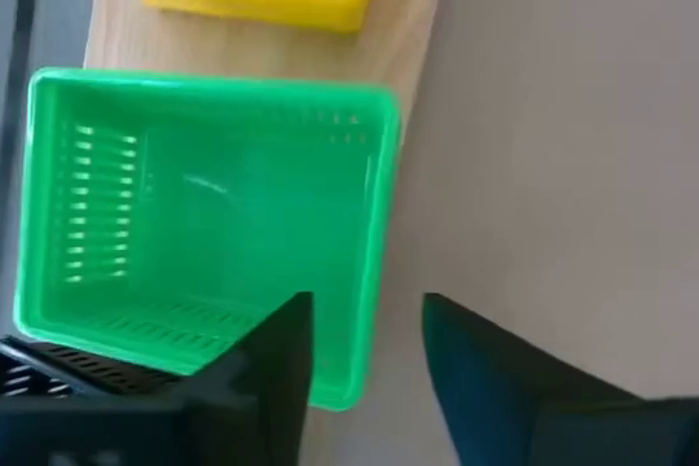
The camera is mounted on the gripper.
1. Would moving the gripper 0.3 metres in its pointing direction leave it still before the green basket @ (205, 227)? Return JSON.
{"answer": false}
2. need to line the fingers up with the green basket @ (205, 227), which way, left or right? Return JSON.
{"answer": "left"}
